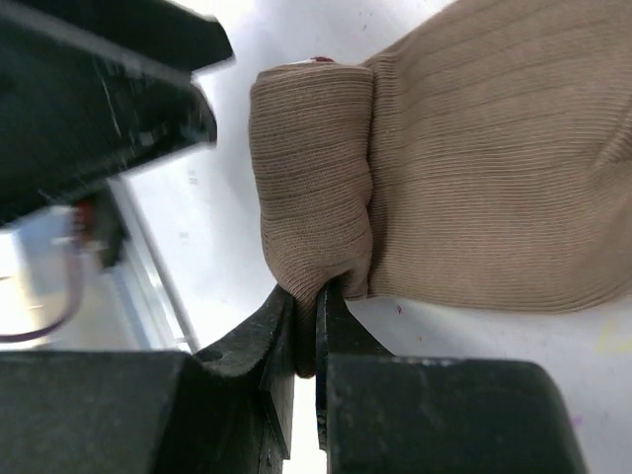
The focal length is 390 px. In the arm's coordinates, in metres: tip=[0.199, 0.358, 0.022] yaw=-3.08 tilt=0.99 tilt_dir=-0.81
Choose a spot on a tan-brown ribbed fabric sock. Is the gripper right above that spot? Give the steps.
Tan-brown ribbed fabric sock: pixel (452, 170)
Spot straight below the gripper: (322, 279)
Error right in the image ≈ 0.054 m
Error up in the image ≈ 0.043 m
Image right, in the arm's axes = (cos(yaw), sin(yaw)) = (cos(-3.08), sin(-3.08)) = (-0.998, -0.062)
Image up, in the arm's axes = (-sin(yaw), cos(yaw)) = (0.062, -0.998)
Move = error right × image right + error up × image up = 0.054 × (-0.998, -0.062) + 0.043 × (0.062, -0.998) = (-0.051, -0.046) m
New position = tip + move = (0.199, 0.358) + (-0.051, -0.046) = (0.148, 0.312) m
Length of the move = √((-0.051)² + (-0.046)²) = 0.069 m
Lined up (within 0.02 m)? 0.069 ≥ 0.02, so no
